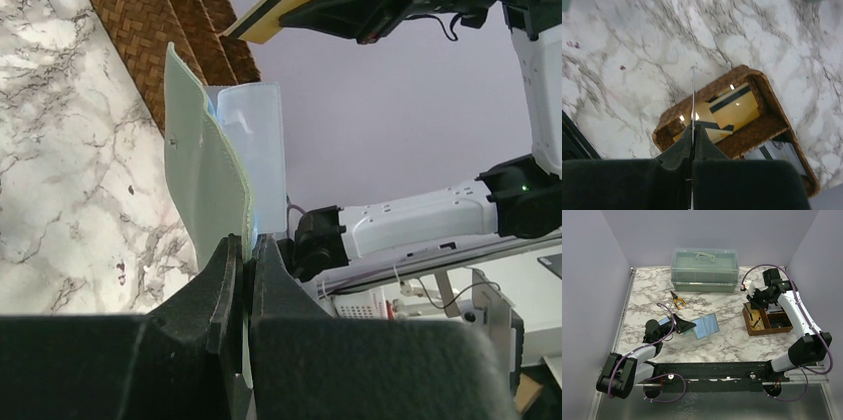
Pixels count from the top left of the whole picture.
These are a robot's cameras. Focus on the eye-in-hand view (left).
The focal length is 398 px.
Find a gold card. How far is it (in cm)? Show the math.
Pixel: (269, 11)
Endpoints: (258, 2), (281, 26)
Span in the image = √((281 − 258)² + (26 − 2)²) = 33 px
True span ≈ 3.2 cm
Distance from the camera = focal length × true span ÷ span in the image = 398 × 3.2 ÷ 33 = 38.6 cm
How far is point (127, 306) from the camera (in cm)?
33.0
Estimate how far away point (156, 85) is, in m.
0.43
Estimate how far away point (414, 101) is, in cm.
76.6
